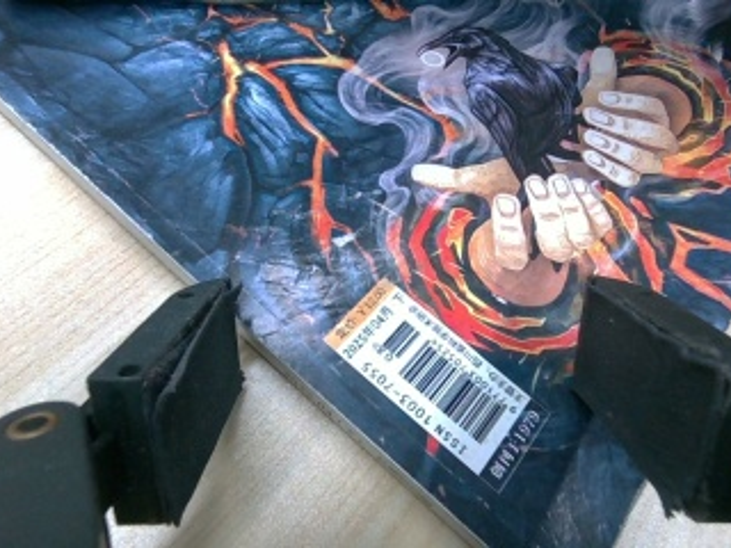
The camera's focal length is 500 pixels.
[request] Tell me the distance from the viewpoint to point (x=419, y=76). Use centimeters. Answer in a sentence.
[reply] Looking through the camera, point (x=419, y=76) is about 13.7 cm away.
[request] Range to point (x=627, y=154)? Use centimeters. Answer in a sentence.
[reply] Point (x=627, y=154) sits 13.2 cm from the camera.
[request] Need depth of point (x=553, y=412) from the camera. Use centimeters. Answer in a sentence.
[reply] The depth of point (x=553, y=412) is 9.2 cm.
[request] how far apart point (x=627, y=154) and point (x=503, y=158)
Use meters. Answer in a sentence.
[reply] The segment joining point (x=627, y=154) and point (x=503, y=158) has a length of 0.037 m.
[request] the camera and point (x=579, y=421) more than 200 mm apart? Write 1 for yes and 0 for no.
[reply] 0
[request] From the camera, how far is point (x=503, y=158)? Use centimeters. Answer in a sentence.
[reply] Point (x=503, y=158) has a depth from the camera of 12.3 cm.
